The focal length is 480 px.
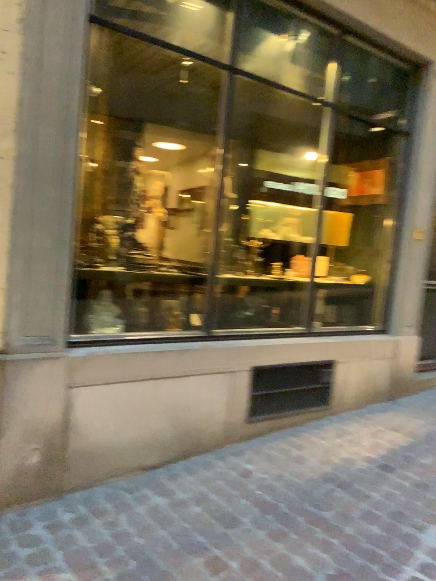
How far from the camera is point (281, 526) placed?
2012mm

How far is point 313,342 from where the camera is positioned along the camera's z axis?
2889 mm

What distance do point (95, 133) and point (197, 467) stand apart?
5.53 feet

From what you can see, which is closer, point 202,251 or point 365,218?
point 202,251

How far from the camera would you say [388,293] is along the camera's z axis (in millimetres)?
3729

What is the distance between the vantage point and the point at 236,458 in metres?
2.56

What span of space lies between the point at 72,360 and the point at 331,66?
2.77 meters

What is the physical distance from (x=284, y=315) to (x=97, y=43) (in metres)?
1.92

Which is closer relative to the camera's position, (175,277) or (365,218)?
(175,277)

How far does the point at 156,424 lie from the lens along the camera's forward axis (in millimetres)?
2369

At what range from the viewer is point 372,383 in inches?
127

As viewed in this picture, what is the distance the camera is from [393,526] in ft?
6.67

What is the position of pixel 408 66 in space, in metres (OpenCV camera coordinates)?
(1.34, -1.52, 3.35)

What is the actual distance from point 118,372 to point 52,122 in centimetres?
112

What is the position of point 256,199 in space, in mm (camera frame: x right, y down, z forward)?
(258, -553, 3143)

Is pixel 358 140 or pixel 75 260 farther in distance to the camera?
pixel 358 140

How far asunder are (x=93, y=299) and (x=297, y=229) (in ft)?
5.37

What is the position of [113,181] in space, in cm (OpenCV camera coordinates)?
(-61, -60, 281)

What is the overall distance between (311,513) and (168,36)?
225 centimetres

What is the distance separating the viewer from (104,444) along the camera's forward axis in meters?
2.22

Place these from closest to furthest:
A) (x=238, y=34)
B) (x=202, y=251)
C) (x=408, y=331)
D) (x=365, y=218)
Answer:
(x=202, y=251) → (x=238, y=34) → (x=408, y=331) → (x=365, y=218)

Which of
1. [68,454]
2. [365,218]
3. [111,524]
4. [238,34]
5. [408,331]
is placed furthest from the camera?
[365,218]

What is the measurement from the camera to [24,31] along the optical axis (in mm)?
1871
